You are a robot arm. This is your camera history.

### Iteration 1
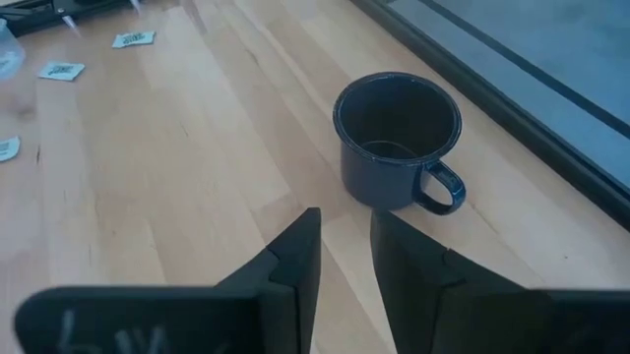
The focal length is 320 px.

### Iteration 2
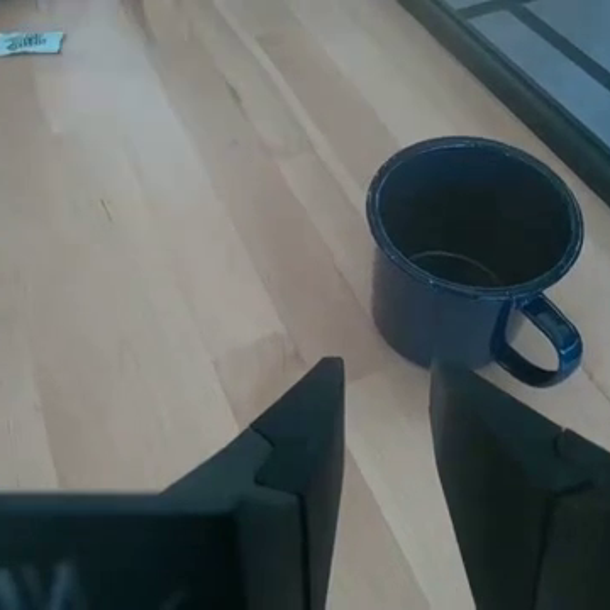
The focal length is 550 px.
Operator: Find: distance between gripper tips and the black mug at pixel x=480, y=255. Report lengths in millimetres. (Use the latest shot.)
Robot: 245 millimetres.

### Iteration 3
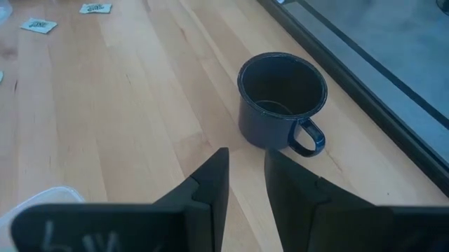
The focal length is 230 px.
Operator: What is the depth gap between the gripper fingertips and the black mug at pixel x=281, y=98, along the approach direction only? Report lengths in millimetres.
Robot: 231 millimetres.

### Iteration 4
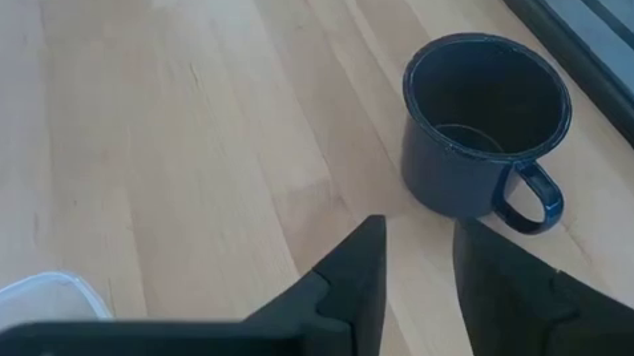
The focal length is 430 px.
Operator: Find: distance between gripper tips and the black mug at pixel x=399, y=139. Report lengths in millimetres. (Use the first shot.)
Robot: 247 millimetres.
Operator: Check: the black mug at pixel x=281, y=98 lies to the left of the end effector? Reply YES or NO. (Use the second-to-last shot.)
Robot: NO.
